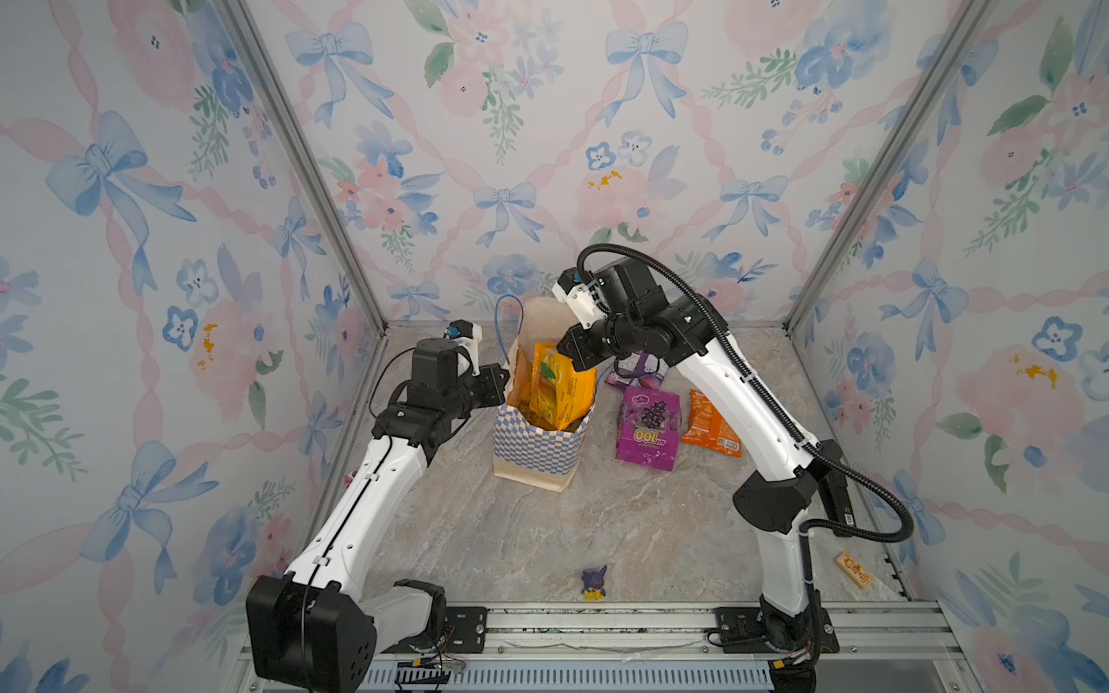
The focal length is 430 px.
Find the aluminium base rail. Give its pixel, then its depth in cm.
(531, 647), 74.1 cm
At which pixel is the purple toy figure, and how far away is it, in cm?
(593, 582), 75.8 cm
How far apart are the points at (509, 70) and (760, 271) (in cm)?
76.5
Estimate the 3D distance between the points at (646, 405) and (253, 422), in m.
0.765
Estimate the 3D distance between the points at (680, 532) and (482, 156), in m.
0.878
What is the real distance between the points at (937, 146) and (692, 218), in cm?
44.6
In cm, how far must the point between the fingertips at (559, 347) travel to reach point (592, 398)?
10.4
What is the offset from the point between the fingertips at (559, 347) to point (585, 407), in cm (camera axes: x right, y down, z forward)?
4.5, 10.1, 0.1
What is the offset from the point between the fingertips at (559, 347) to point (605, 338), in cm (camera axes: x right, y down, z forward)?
6.5, -0.8, -12.3
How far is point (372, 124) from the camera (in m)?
0.860
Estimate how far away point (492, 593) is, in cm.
79.7
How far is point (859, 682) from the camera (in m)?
0.722
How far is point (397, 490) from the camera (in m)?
0.493
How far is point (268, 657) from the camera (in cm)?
40.8
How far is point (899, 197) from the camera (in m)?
0.889
